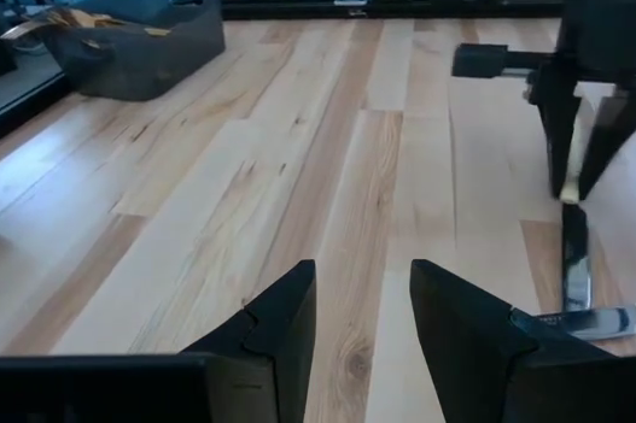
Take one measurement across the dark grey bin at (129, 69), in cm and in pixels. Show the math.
Actual size ≈ 20.2 cm
Edges: (46, 45), (223, 45)
Apparent size = 223 − 46 = 177 px
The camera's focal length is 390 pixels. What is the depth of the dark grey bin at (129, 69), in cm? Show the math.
Distance = focal length × actual size / apparent size = 390 × 20.2 / 177 = 44.5 cm
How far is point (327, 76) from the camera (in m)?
0.459
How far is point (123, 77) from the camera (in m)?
0.421
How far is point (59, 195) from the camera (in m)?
0.319
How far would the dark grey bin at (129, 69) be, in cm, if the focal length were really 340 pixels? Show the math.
Distance = focal length × actual size / apparent size = 340 × 20.2 / 177 = 38.8 cm
